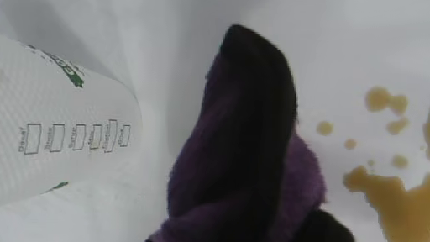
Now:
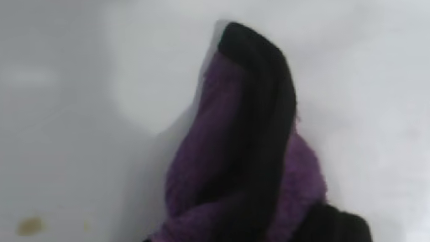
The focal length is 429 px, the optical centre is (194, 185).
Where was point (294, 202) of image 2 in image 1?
moved
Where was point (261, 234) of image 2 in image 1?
moved
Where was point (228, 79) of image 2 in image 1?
moved
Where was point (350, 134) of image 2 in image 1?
out of view
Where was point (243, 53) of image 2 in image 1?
moved
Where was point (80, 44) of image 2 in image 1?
out of view
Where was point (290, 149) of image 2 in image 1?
moved
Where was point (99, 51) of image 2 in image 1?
out of view
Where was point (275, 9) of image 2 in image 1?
out of view
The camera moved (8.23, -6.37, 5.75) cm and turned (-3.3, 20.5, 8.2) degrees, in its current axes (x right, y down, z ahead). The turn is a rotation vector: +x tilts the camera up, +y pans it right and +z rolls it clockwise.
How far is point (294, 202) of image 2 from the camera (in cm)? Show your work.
Same point in image 1: it moved, so can't triangulate
Depth ≈ 11.6 cm
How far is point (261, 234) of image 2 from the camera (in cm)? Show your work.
Same point in image 1: it moved, so can't triangulate
Depth ≈ 11.0 cm
